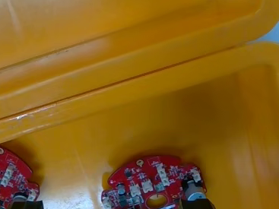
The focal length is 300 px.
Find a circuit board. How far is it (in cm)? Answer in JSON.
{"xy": [152, 193], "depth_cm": 26.2}
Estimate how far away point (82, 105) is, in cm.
18.2
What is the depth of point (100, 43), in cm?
22.1
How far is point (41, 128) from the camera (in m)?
0.19
